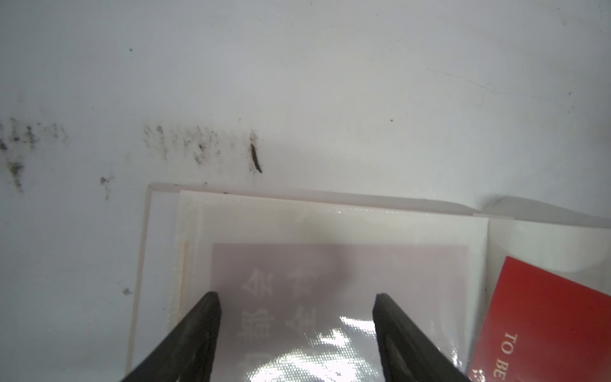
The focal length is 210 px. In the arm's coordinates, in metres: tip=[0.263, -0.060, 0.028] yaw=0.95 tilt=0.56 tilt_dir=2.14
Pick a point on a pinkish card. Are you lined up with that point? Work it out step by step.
Pinkish card: at (337, 281)
Where the gripper would land: (295, 292)
Offset right in the image ≈ 0.023 m
Offset up in the image ≈ 0.004 m
Image right, in the arm's axes = (cos(yaw), sin(yaw)) = (cos(0.95), sin(0.95)) = (0.582, 0.813)
Image up, in the arm's axes = (-sin(yaw), cos(yaw)) = (-0.813, 0.582)
Move = offset right × image right + offset up × image up = 0.023 × (0.582, 0.813) + 0.004 × (-0.813, 0.582) = (0.010, 0.021) m
Goal = tip + move = (0.263, -0.060) + (0.010, 0.021) = (0.273, -0.039) m
Distance to move = √(0.010² + 0.021²) = 0.023 m
Lined up (within 0.02 m)? 0.023 ≥ 0.02, so no
